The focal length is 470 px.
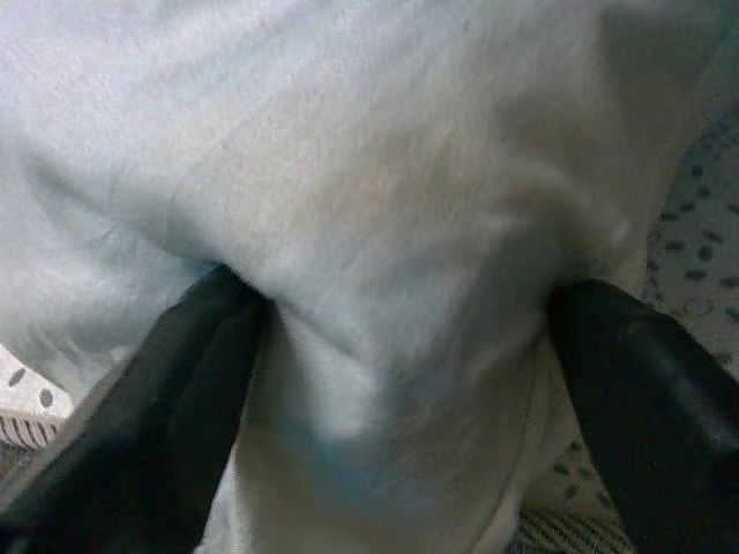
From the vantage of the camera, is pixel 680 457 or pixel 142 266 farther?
pixel 142 266

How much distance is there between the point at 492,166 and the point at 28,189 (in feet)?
0.301

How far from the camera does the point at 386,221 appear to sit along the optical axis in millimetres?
64

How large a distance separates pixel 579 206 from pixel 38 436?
0.199 meters

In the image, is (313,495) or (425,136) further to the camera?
(313,495)

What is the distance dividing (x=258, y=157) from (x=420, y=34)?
0.029m

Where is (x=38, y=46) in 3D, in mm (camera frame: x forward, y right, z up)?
(85, -59, 41)

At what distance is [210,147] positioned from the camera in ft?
0.228

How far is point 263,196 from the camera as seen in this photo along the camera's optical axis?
6.7cm

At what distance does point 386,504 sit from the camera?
87 mm

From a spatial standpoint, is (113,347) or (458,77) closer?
(458,77)

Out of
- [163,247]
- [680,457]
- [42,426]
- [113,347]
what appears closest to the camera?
[680,457]

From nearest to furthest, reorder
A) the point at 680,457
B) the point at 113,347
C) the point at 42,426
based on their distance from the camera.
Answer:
the point at 680,457
the point at 113,347
the point at 42,426

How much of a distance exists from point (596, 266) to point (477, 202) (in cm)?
3.6

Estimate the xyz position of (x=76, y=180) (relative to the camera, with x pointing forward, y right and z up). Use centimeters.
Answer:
(8.1, -5.1, 1.6)

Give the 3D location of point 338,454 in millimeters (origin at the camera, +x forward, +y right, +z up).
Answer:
(81, -5, -31)

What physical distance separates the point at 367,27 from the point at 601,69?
36mm

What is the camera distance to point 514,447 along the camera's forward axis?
0.101 metres

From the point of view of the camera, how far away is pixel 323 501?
91 mm

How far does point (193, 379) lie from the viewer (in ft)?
0.207

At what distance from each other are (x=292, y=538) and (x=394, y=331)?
2.21 inches

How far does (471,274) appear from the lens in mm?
68

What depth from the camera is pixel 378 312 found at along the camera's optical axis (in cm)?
6.7
